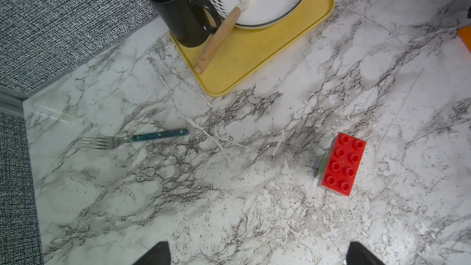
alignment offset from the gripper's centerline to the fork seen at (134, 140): Left 24 centimeters, down 6 centimeters
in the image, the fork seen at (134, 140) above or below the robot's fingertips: Above
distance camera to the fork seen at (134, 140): 36 centimeters
